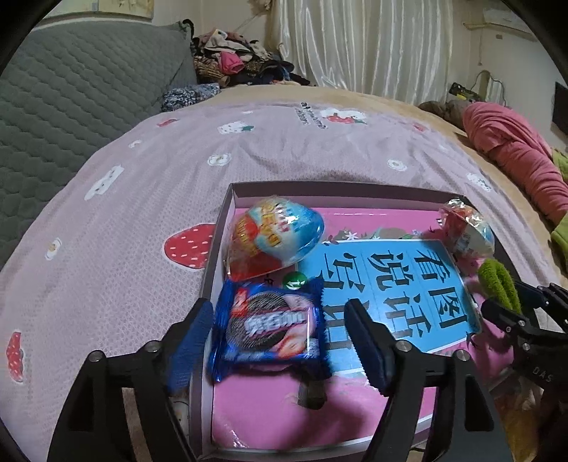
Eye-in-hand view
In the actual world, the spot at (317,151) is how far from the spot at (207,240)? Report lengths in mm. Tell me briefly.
The spot at (317,151) and the spot at (207,240) are 213 mm apart.
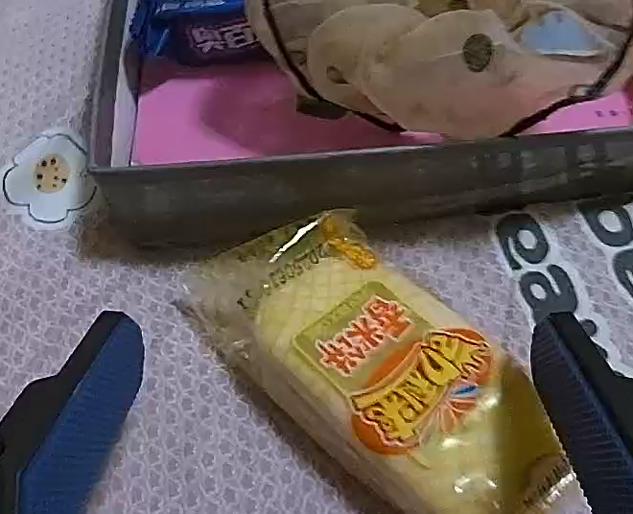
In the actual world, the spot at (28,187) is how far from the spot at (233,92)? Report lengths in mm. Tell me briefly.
The spot at (28,187) and the spot at (233,92) are 73 mm apart.
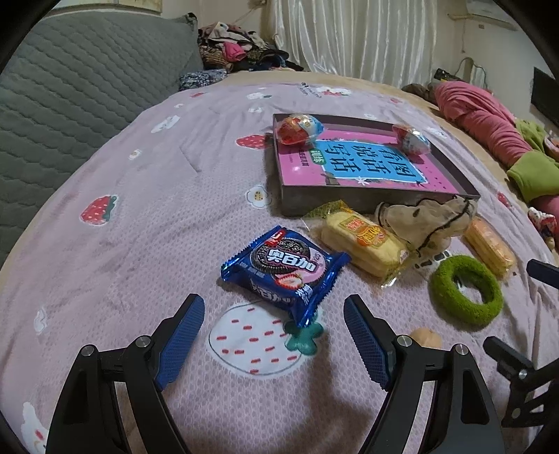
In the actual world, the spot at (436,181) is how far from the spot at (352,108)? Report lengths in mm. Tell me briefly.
The spot at (436,181) and the spot at (352,108) are 312 mm apart.
